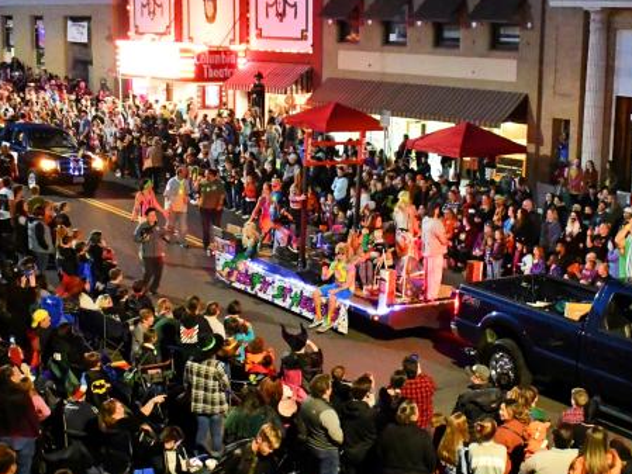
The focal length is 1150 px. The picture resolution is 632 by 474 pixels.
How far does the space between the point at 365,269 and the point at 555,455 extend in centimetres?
920

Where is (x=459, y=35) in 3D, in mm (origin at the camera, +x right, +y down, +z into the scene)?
(3975, -5553, 31952)

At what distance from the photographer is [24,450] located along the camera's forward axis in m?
10.2

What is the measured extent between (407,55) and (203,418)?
77.7 feet

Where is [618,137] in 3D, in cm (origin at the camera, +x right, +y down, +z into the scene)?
(725, -240, 2734)

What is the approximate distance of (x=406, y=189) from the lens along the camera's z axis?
992 inches

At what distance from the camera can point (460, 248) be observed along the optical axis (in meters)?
22.9

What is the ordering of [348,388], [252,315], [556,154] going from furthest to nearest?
[556,154]
[252,315]
[348,388]

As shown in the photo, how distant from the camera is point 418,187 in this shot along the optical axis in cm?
2594

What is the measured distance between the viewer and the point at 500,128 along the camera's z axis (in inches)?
1212

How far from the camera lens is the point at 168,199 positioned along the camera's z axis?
80.4 feet

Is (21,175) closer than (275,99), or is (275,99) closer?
(21,175)

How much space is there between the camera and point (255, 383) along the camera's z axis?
11.4 m

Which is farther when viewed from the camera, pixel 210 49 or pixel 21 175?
pixel 210 49

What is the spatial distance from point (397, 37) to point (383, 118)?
3.57 metres

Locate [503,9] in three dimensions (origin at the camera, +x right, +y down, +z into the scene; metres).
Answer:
(4.78, -5.81, 29.42)

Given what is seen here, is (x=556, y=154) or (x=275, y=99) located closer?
(x=556, y=154)

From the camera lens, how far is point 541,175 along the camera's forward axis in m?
29.1

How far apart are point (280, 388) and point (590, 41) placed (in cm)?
1887

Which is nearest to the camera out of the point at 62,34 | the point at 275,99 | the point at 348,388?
the point at 348,388

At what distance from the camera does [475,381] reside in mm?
11232

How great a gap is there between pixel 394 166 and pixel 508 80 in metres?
3.90

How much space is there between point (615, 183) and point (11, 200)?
13456mm
